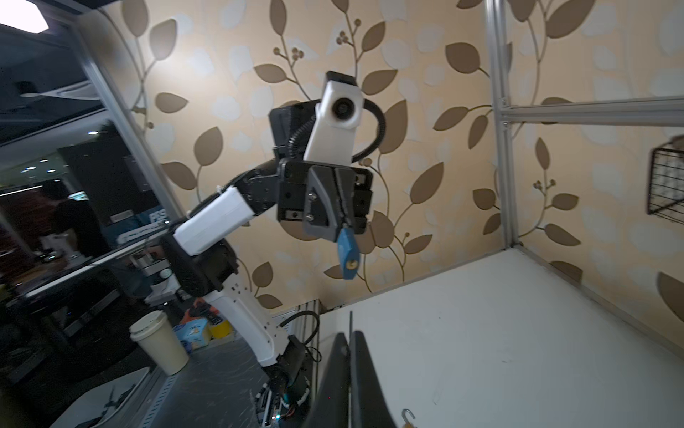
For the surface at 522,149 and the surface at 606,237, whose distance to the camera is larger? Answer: the surface at 522,149
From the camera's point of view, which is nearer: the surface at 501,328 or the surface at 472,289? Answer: the surface at 501,328
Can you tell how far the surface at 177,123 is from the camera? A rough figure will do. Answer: 0.68 m
